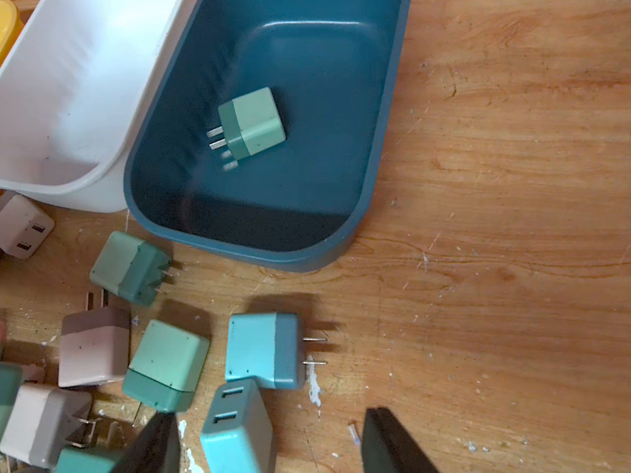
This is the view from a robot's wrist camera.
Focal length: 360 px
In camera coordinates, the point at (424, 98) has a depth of 29.9 centimetres.
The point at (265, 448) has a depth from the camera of 20.0 centimetres.
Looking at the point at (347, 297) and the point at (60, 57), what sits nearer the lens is the point at (347, 297).
